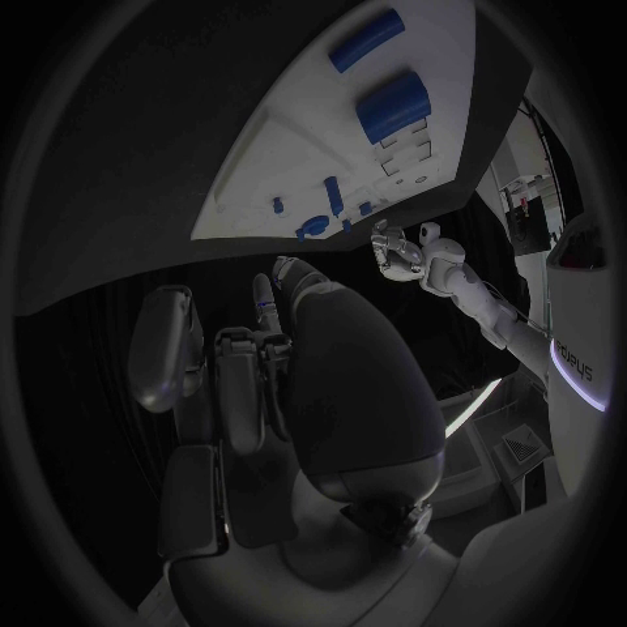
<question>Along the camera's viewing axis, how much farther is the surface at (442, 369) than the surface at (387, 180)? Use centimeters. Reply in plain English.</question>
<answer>Just about 74.1cm.</answer>
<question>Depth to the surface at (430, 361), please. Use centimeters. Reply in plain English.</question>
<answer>Its depth is about 97.9cm.</answer>
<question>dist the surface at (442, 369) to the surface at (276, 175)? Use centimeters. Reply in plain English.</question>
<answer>Straight line: 133.0cm.</answer>
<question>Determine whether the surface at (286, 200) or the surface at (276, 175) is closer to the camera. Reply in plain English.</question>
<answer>I'd say the surface at (276, 175).</answer>
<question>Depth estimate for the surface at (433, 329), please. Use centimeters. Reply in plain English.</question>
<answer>It's about 93.7cm away.</answer>
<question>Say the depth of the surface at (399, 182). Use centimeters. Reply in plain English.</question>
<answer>The depth is 24.8cm.</answer>
